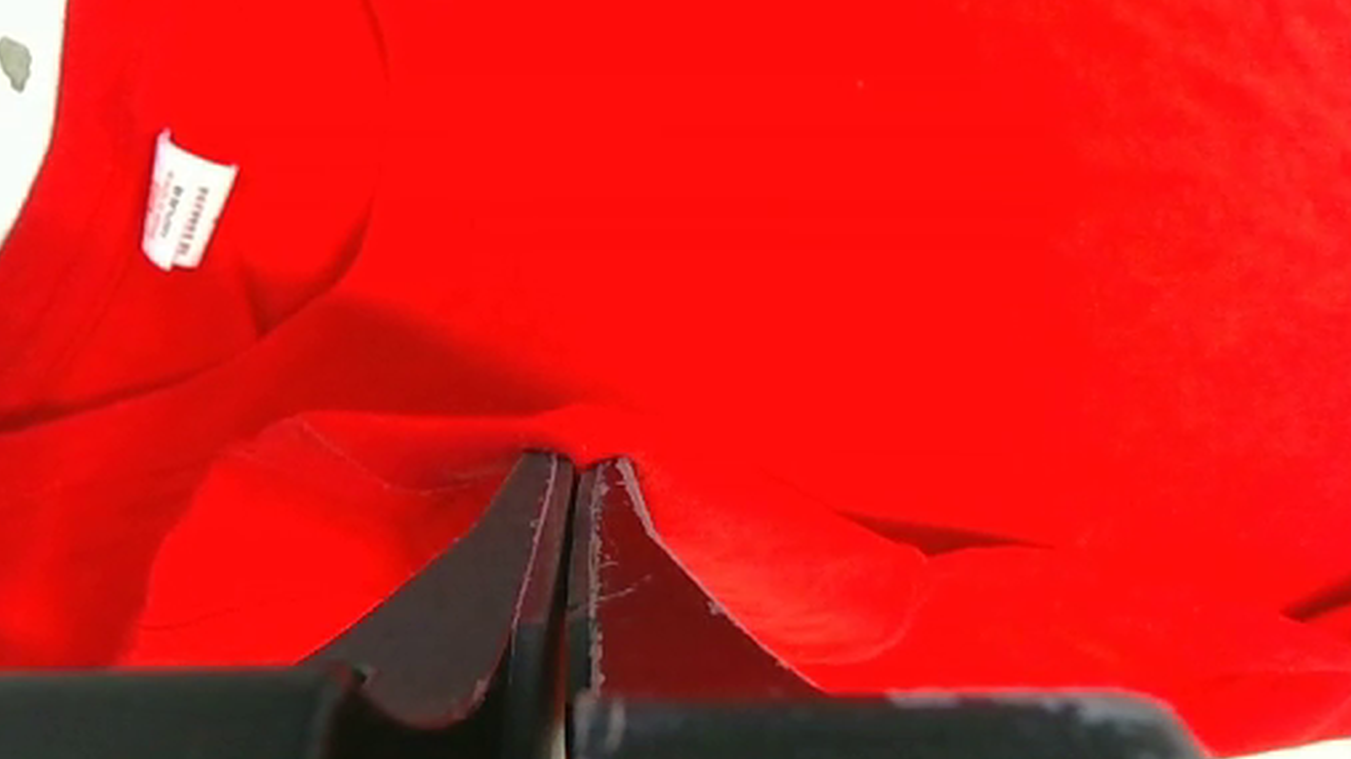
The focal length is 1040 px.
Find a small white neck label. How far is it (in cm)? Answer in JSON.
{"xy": [187, 187], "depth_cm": 23.0}
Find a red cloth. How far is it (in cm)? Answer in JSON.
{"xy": [875, 89], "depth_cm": 31.6}
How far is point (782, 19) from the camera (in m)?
0.30
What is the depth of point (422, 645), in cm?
7.8
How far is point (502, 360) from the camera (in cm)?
28.5
